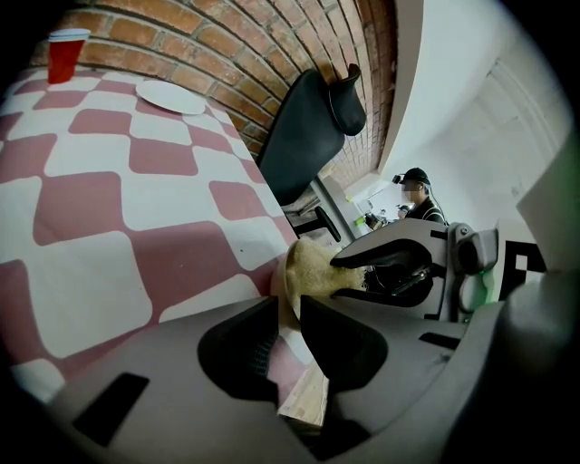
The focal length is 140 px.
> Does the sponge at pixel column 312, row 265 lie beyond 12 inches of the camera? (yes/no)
no
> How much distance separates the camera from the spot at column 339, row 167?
Estimated at 50.7 inches.
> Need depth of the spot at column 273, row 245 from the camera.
I'd estimate 7.7 inches.
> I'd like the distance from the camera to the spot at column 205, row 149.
Estimated at 7.1 inches.
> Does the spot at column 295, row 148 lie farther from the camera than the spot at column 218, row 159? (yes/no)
yes
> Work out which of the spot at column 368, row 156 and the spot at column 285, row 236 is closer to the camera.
The spot at column 285, row 236, by the look of it.
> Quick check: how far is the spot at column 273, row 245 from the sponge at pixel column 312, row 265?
Approximately 3.2 inches.
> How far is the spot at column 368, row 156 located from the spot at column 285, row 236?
My estimate is 66.0 inches.
